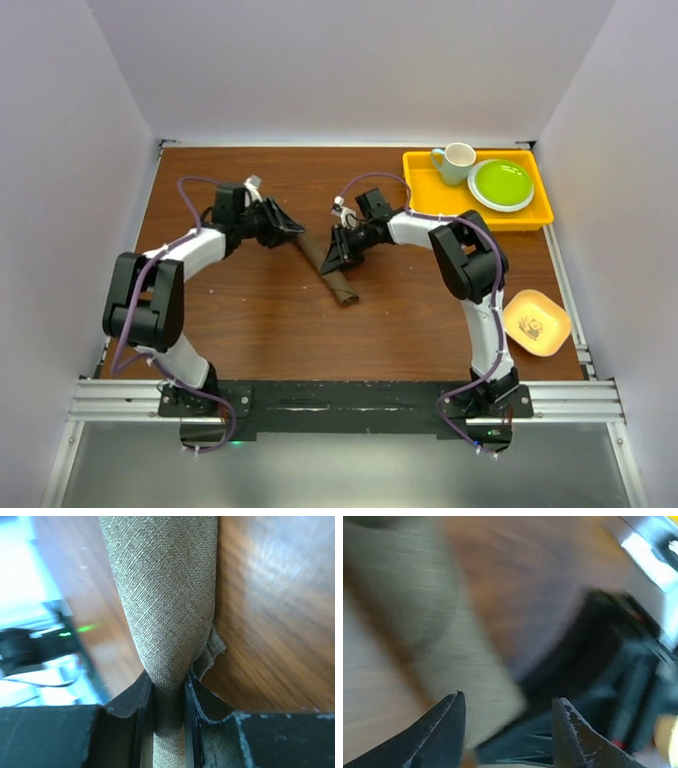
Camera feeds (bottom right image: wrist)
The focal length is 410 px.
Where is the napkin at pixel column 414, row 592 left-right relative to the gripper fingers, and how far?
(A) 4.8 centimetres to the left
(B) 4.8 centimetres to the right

A

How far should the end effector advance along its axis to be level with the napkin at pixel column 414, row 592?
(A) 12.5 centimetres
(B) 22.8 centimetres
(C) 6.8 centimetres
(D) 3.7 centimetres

C

